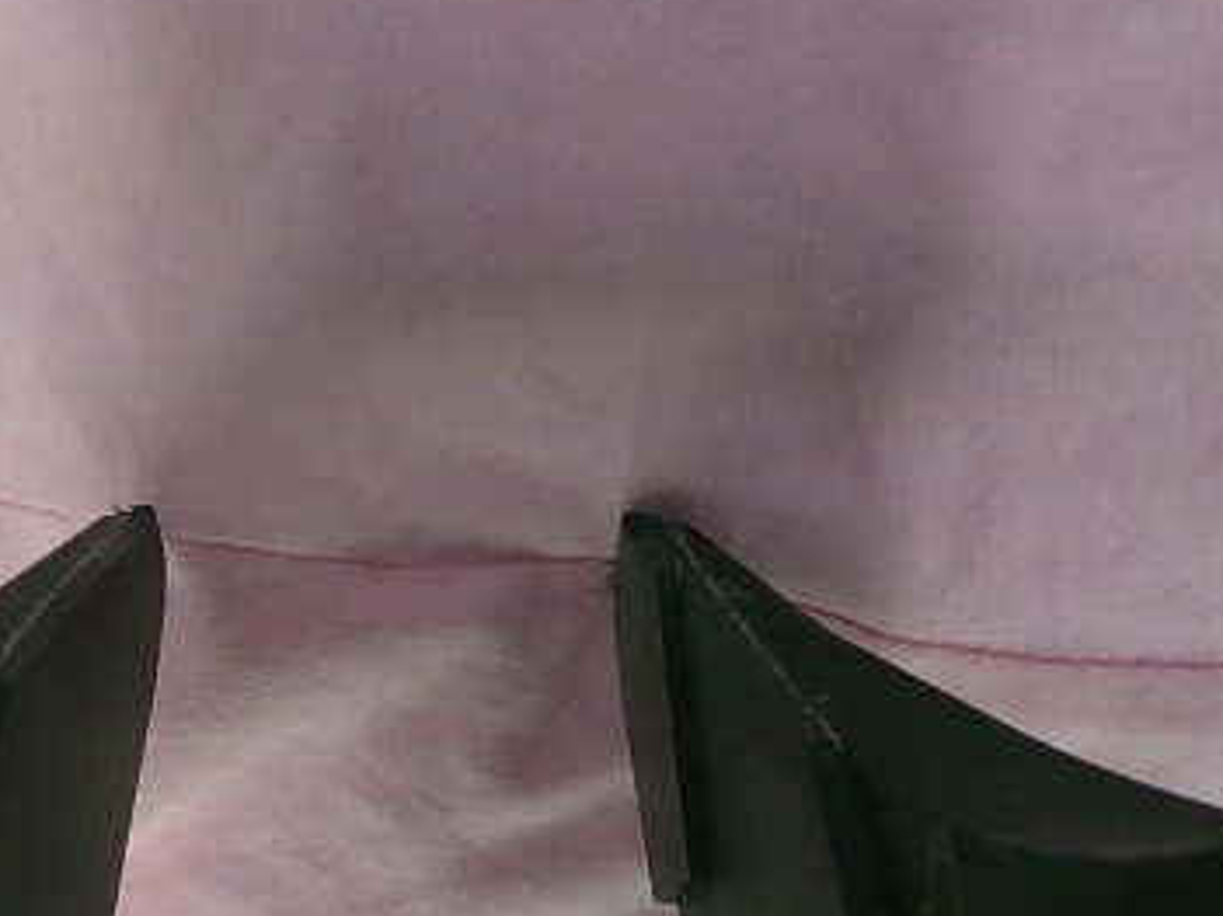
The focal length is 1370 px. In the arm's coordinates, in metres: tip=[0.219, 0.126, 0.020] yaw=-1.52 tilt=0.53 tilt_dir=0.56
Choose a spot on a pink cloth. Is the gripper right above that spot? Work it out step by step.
Pink cloth: at (385, 71)
Going straight down, the gripper lands at: (406, 530)
Error right in the image: about -0.002 m
Error up in the image: about 0.051 m
Image right, in the arm's axes = (cos(yaw), sin(yaw)) = (cos(-1.52), sin(-1.52)) = (0.051, -0.999)
Image up, in the arm's axes = (-sin(yaw), cos(yaw)) = (0.999, 0.051)
Move = error right * image right + error up * image up = -0.002 * (0.051, -0.999) + 0.051 * (0.999, 0.051) = (0.051, 0.005) m
Target = tip + move = (0.219, 0.126) + (0.051, 0.005) = (0.270, 0.131) m
Length of the move = sqrt(0.051^2 + 0.005^2) = 0.051 m
Lined up (within 0.02 m)? 0.051 >= 0.02, so no
